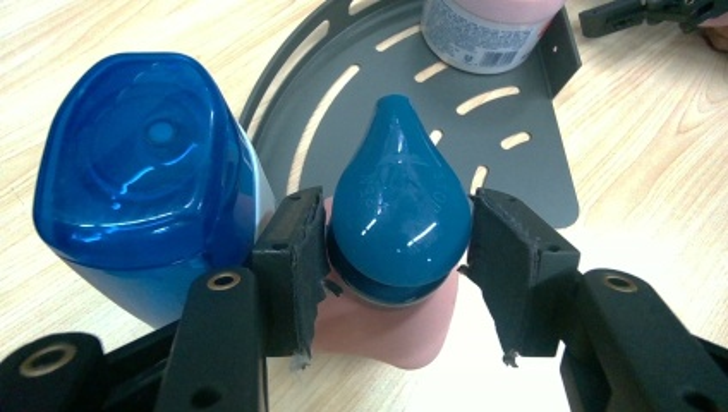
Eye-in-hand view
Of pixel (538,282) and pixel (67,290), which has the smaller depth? pixel (538,282)
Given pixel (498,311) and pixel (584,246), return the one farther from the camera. pixel (584,246)
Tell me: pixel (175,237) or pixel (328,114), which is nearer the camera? pixel (175,237)
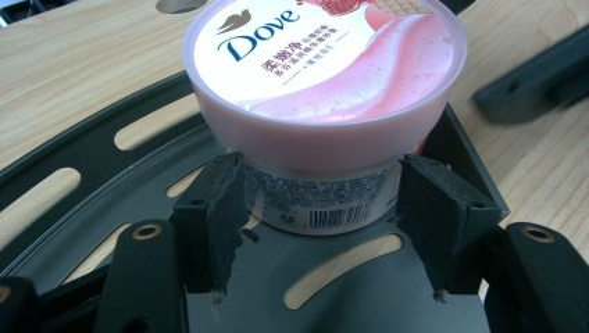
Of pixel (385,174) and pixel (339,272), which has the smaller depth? pixel (385,174)
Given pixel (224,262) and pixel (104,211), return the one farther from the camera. pixel (104,211)
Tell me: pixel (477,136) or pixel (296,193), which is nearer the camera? pixel (296,193)
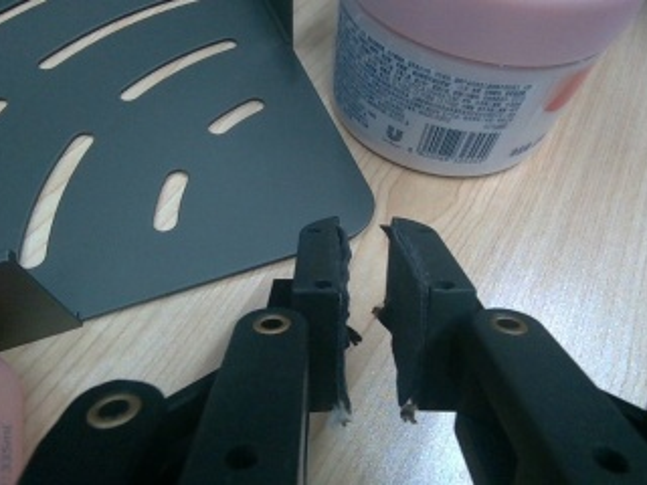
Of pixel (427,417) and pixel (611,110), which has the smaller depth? pixel (427,417)
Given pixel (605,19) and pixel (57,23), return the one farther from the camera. pixel (57,23)
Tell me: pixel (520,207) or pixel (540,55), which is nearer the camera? pixel (540,55)
